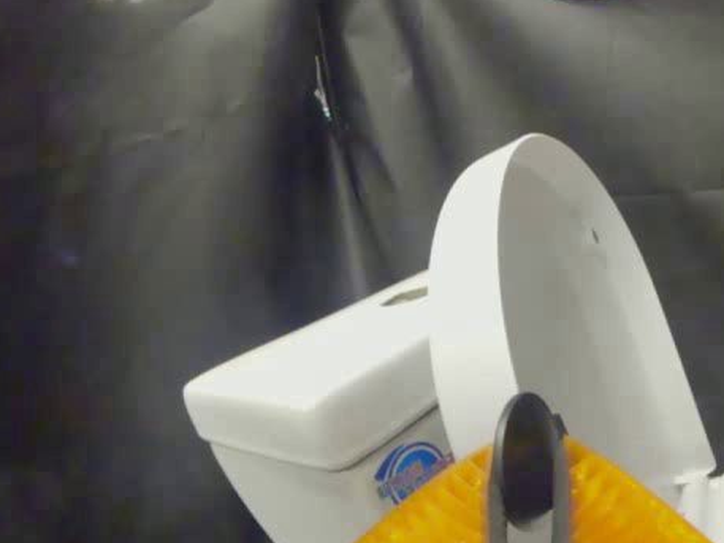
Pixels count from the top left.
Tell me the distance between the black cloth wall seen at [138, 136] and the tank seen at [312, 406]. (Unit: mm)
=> 464
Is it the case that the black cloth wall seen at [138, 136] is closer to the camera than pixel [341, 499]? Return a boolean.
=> false
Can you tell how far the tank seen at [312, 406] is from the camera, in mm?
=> 185
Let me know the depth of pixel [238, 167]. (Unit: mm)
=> 576
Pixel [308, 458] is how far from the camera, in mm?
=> 192
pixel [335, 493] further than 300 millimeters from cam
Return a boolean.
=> false
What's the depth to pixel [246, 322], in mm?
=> 567
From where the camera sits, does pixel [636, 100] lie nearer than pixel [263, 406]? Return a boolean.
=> false
